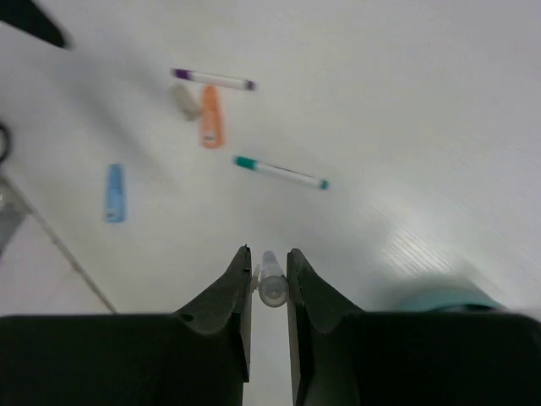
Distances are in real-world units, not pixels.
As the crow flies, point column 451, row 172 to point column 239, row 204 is 25 cm.
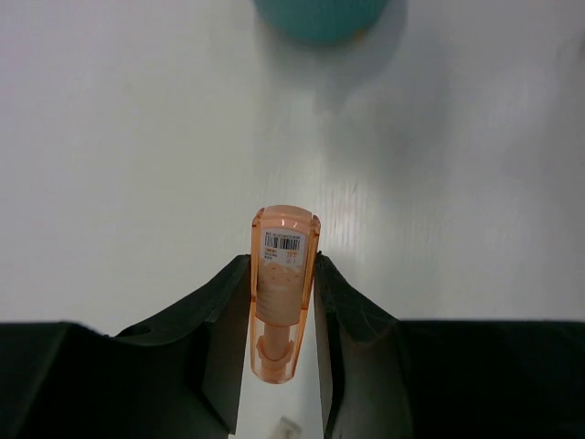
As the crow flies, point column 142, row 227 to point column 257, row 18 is 25 cm.
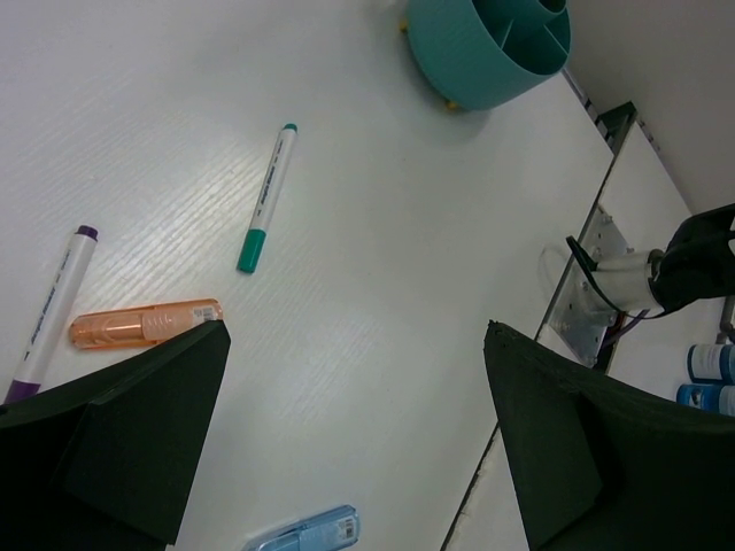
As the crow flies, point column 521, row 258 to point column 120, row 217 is 39 cm.
